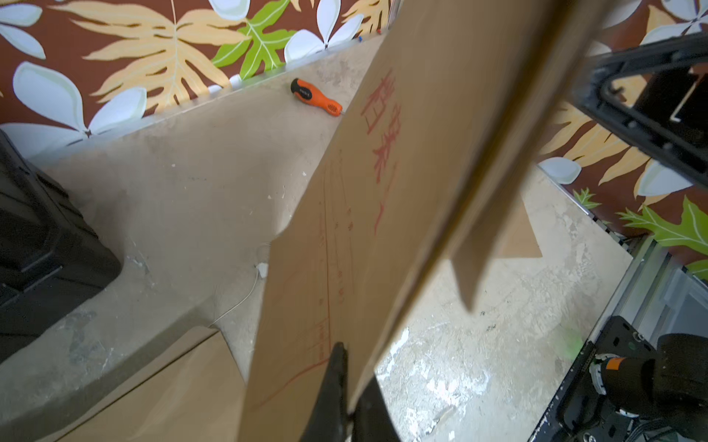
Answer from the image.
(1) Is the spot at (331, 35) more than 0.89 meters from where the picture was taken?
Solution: No
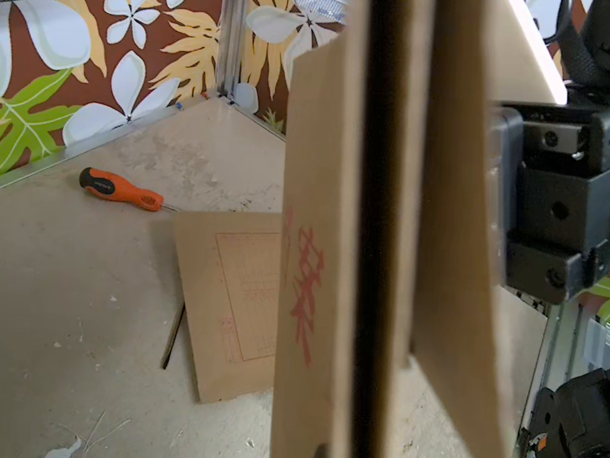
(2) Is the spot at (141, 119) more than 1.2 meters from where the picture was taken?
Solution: No
